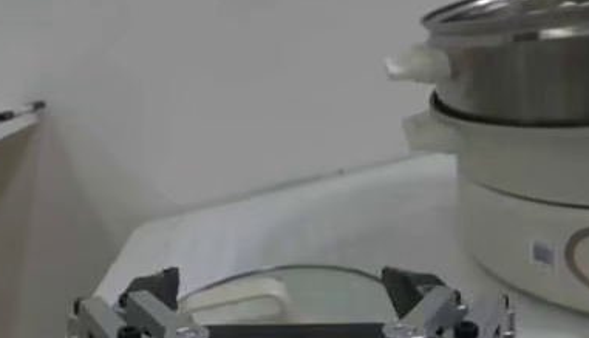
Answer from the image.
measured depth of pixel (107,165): 76.8 cm
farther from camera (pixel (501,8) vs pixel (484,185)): pixel (501,8)
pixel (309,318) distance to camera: 44.8 cm
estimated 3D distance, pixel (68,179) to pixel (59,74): 16.4 cm
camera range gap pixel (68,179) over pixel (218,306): 39.8 cm
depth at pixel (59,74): 72.6 cm
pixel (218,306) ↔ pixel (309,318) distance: 10.4 cm
